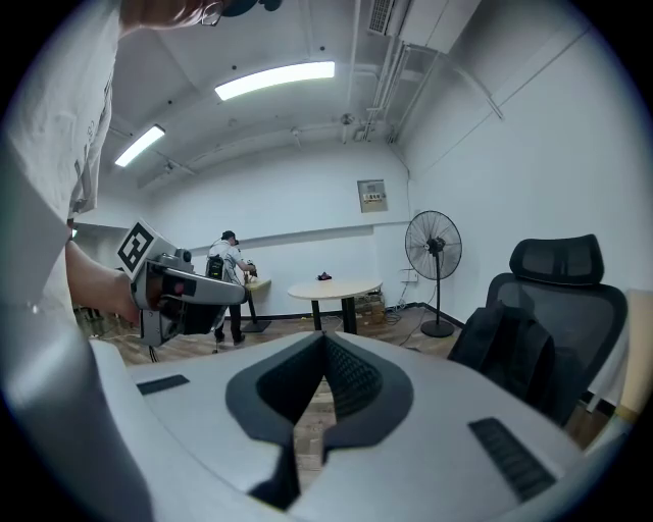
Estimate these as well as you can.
Input: Compute the depth of the standing fan at (434, 251) in camera coordinates. If it isn't there, say "none".
Output: Roughly 1.53 m.
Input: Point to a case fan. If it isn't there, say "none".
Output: none
